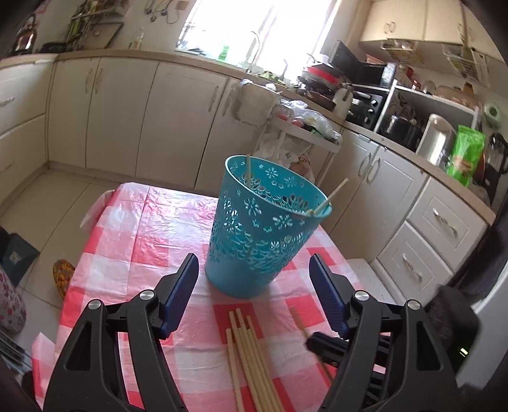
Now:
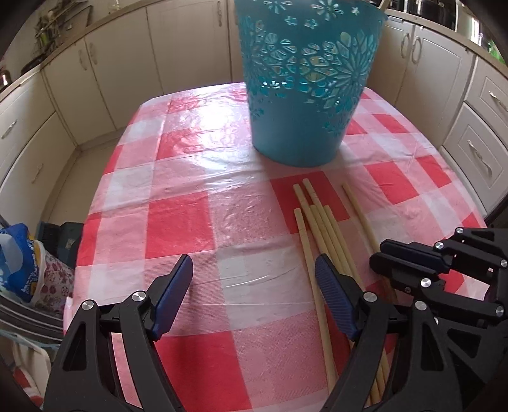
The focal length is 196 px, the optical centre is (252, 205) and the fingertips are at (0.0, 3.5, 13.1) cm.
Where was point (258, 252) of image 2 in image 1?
[201, 352]
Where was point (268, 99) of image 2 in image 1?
[225, 257]
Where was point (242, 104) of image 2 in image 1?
[204, 224]
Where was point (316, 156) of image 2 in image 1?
[249, 294]
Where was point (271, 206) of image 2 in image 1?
[212, 324]
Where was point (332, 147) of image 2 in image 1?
[262, 288]
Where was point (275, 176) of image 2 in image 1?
[217, 302]
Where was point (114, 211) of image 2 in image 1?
[96, 293]
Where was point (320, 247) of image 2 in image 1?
[240, 355]
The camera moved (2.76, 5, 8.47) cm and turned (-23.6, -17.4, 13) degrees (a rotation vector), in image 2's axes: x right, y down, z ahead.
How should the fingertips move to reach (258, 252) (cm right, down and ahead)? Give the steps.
Match in image 1: (201, 352)
Lens distortion: too large to triangulate
Depth by eye ~ 13.6 cm
Right of the camera = (x - centre x) * depth / focal length = (258 - 252) * 13.6 / 196 = 0.4 cm
Down from the camera = (y - centre y) * depth / focal length = (252 - 205) * 13.6 / 196 = 3.3 cm
From the fingertips = (right, down, depth) - fingertips = (0.4, 3.3, 13.6) - (0.0, 3.5, 13.1) = (0.4, -0.2, 0.5) cm
If I closed now, would that point be between the fingertips? maybe
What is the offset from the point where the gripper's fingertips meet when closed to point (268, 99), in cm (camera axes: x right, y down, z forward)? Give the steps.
Match in image 1: (225, 257)
Lens distortion: too large to triangulate
Depth by eye ~ 13.9 cm
Right of the camera ~ 1.3 cm
Down from the camera ~ -8.5 cm
From the fingertips = (right, down, depth) - fingertips = (1.3, -8.5, 13.9) - (0.0, 3.5, 13.1) = (1.3, -12.0, 0.8) cm
If I closed now, would that point be between the fingertips? no
